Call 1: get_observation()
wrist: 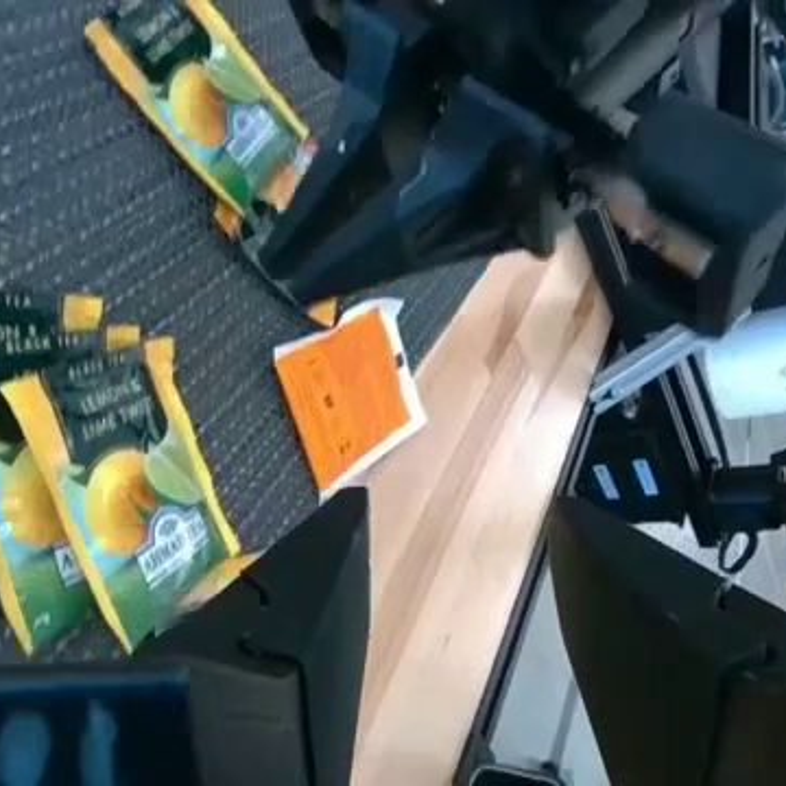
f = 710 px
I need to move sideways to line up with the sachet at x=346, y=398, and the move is 35 mm to the left.
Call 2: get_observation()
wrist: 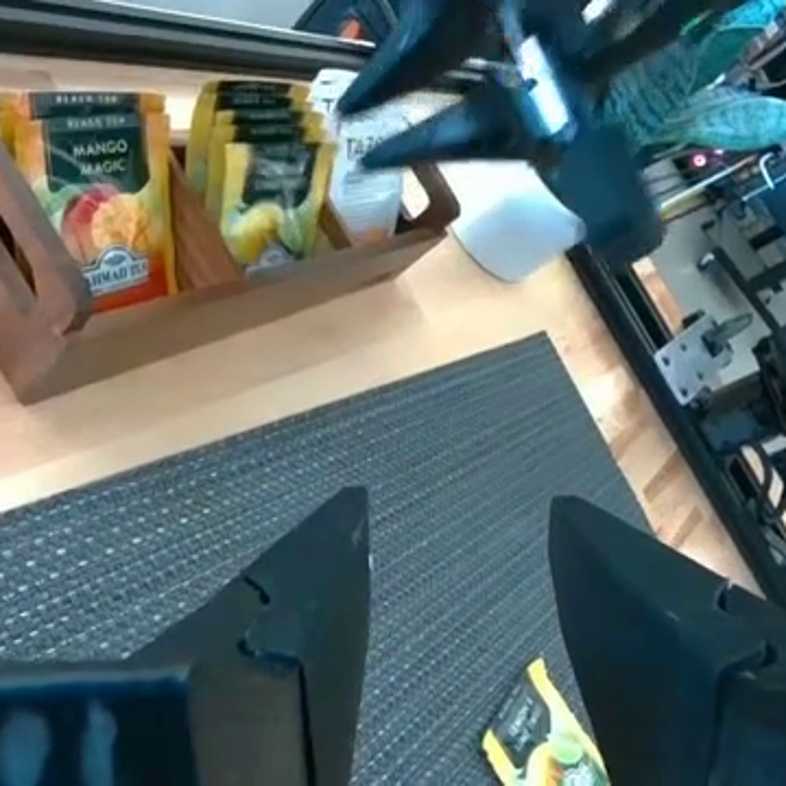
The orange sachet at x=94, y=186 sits 215 mm from the gripper's fingertips.
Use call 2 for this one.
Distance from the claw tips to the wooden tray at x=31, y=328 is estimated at 188 mm.
